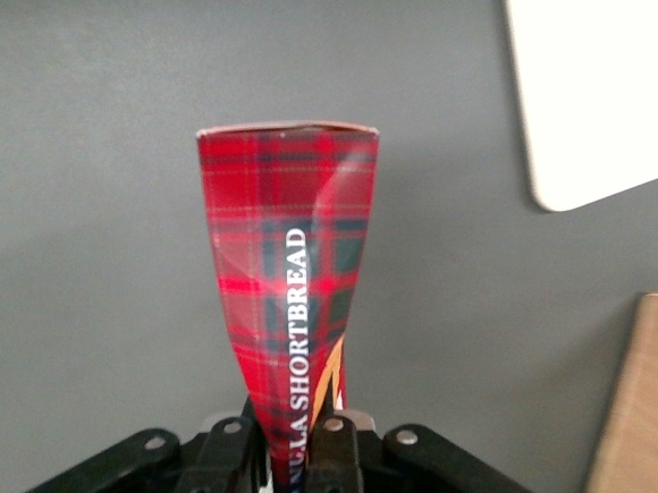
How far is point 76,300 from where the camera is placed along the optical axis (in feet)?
1.305

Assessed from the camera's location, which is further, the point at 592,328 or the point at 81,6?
the point at 592,328

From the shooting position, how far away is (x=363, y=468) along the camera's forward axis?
0.343ft

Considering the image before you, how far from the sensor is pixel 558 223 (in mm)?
480

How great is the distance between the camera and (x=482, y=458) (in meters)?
0.548

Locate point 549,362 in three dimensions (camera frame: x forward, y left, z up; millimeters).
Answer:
(529, -264, -139)

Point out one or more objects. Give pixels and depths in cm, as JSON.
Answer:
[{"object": "tray", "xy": [591, 81], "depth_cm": 43.9}, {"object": "box", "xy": [292, 296], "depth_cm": 10.5}]

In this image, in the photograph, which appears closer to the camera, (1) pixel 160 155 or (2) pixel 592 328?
(1) pixel 160 155

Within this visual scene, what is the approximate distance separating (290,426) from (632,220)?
526 mm

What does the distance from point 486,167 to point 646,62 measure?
190 millimetres

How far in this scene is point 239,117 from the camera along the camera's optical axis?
384mm

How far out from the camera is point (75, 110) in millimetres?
357

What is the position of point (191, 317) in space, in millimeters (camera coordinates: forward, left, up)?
(424, 134, -69)

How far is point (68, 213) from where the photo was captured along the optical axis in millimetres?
377

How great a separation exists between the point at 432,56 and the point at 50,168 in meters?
0.350

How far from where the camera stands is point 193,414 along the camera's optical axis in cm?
45.2

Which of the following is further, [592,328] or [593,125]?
[592,328]

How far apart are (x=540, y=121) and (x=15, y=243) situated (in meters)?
0.503
